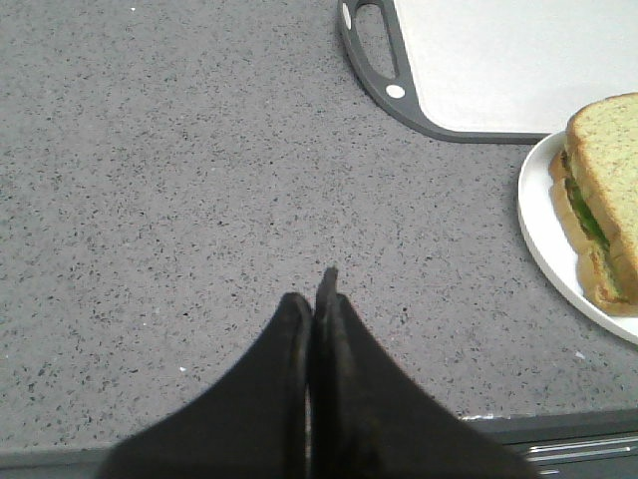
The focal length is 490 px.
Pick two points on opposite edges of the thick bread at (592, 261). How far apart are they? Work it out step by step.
Actual size ≈ 10.2 cm
Edge pixels: (553, 183), (619, 315)
Size in the image = √((619 - 553)² + (315 - 183)²) = 148 px
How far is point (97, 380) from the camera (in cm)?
25.5
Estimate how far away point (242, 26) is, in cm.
44.0
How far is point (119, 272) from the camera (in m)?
0.292
